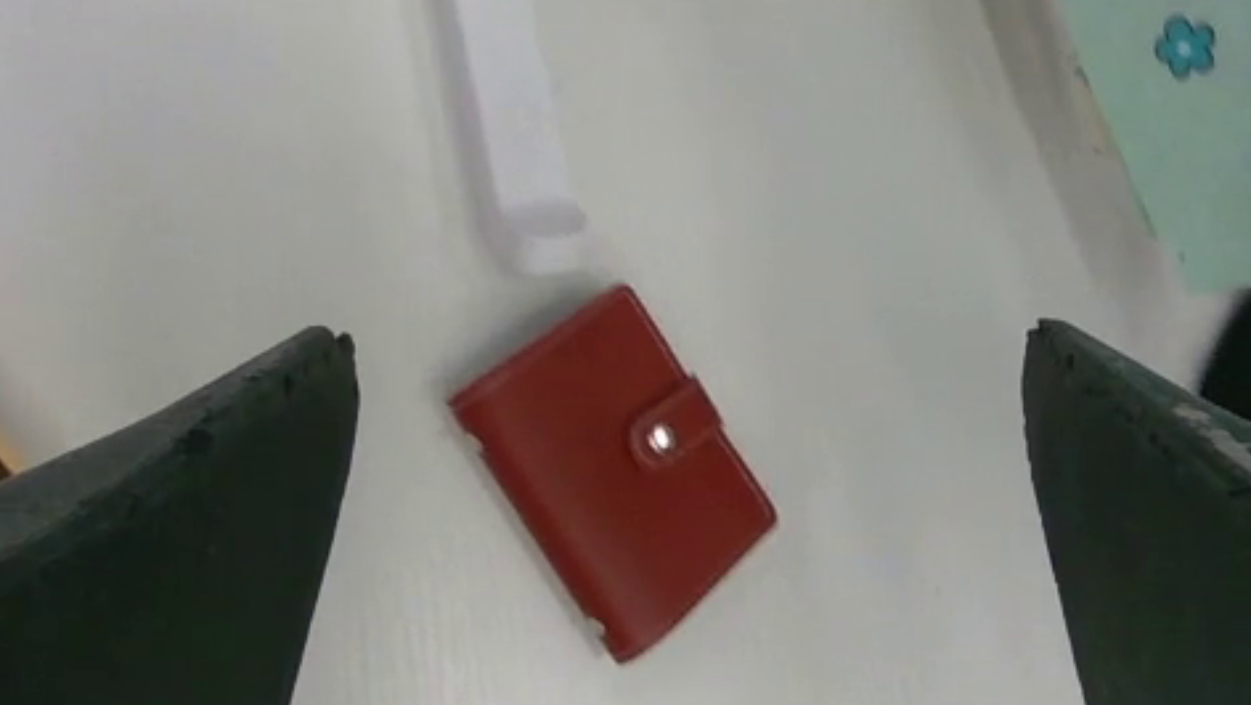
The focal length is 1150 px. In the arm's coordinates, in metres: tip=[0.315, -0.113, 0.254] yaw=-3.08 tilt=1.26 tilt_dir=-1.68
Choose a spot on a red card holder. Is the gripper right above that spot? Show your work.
Red card holder: pixel (621, 473)
Where the gripper would land: (312, 489)
Error right in the picture: about 0.097 m
Error up in the picture: about 0.007 m
Picture right, in the arm's axes = (cos(yaw), sin(yaw)) = (cos(-3.08), sin(-3.08)) = (-0.998, -0.062)
Picture up, in the arm's axes = (-sin(yaw), cos(yaw)) = (0.062, -0.998)
Move = error right * picture right + error up * picture up = 0.097 * (-0.998, -0.062) + 0.007 * (0.062, -0.998) = (-0.096, -0.013) m
New position = tip + move = (0.315, -0.113) + (-0.096, -0.013) = (0.219, -0.126) m
Length of the move = sqrt((-0.096)^2 + (-0.013)^2) = 0.097 m
Lined up (within 0.02 m)? 0.097 >= 0.02, so no
